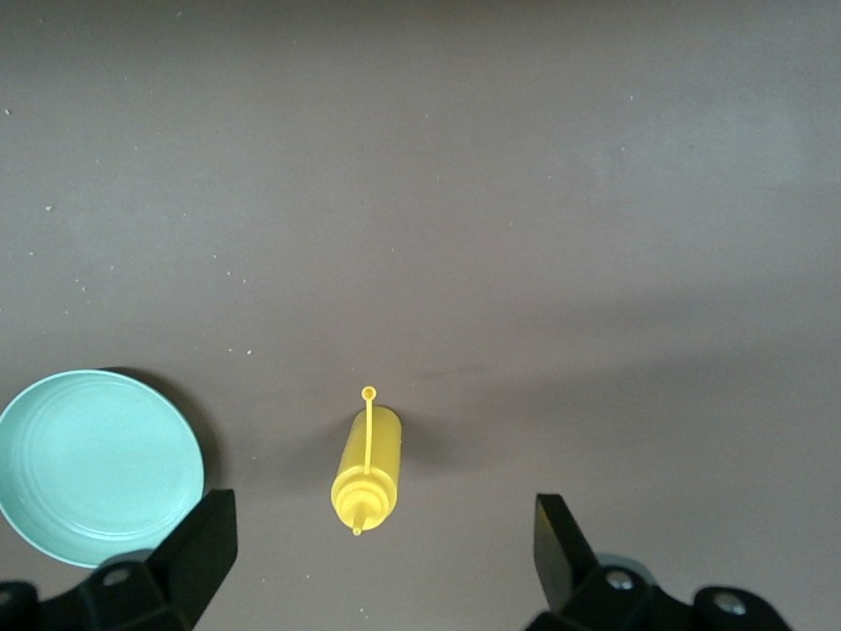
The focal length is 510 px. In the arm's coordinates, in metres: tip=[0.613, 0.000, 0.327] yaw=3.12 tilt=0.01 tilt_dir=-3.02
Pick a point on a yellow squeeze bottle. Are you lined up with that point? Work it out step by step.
Yellow squeeze bottle: pixel (363, 493)
Spot straight below the gripper: (405, 341)
Error right in the picture ≈ -0.028 m
Error up in the picture ≈ -0.083 m
Picture right, in the arm's axes = (cos(yaw), sin(yaw)) = (cos(3.12), sin(3.12)) = (-1.000, 0.022)
Picture up, in the arm's axes = (-sin(yaw), cos(yaw)) = (-0.022, -1.000)
Move = error right * picture right + error up * picture up = -0.028 * (-1.000, 0.022) + (-0.083) * (-0.022, -1.000) = (0.030, 0.082) m
Goal = tip + move = (0.613, 0.000) + (0.030, 0.082) = (0.643, 0.082) m
Distance to move = sqrt(0.030^2 + 0.082^2) = 0.087 m
Lined up (within 0.02 m)? 0.087 >= 0.02, so no
